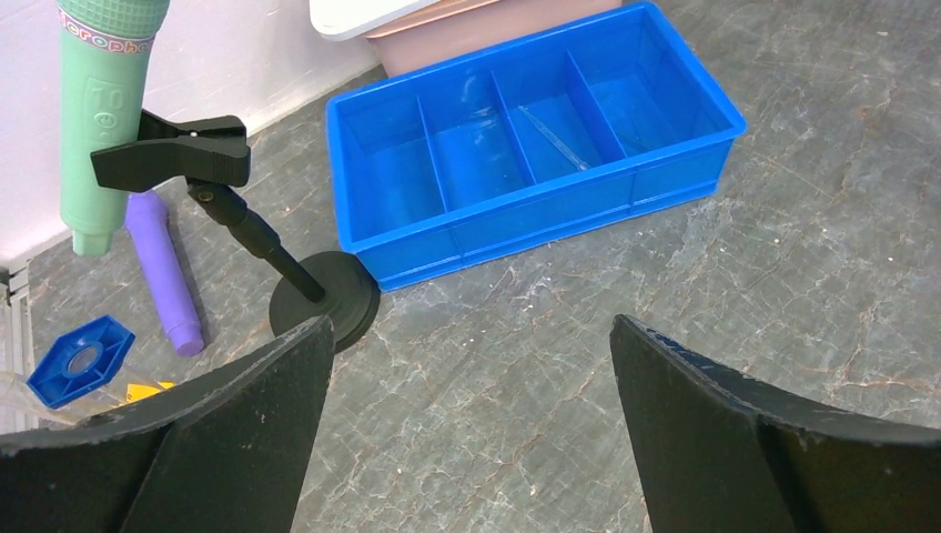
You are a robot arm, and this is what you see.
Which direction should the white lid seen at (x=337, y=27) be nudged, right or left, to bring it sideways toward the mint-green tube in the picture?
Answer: left
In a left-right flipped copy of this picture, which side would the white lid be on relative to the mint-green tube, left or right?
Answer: left
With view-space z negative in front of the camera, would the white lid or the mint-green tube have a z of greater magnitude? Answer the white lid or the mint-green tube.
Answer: the white lid
